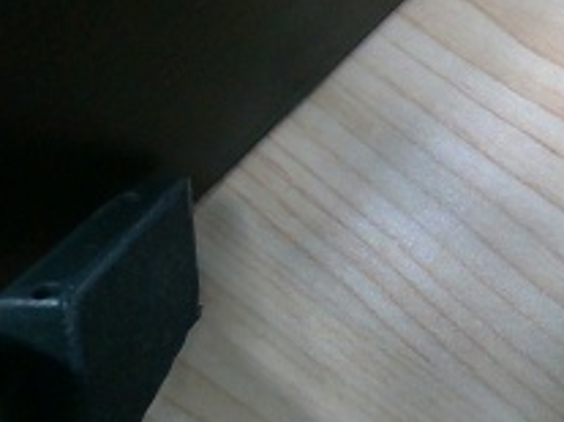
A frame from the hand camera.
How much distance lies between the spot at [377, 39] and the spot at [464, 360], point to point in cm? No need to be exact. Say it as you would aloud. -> Seven centimetres.
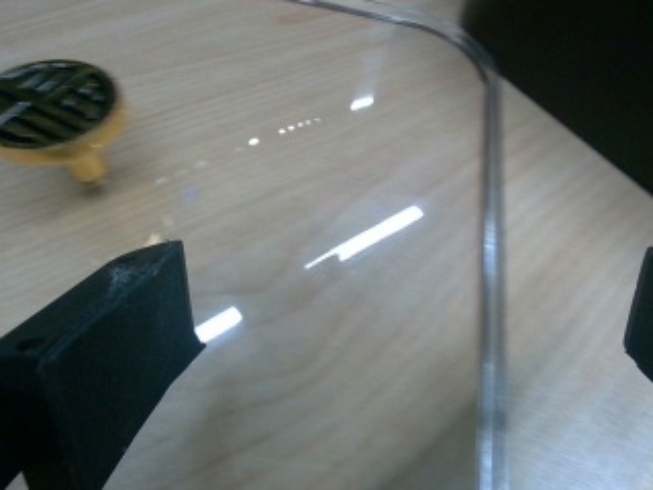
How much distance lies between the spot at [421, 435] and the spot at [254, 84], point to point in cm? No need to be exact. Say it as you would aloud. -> Fourteen centimetres.
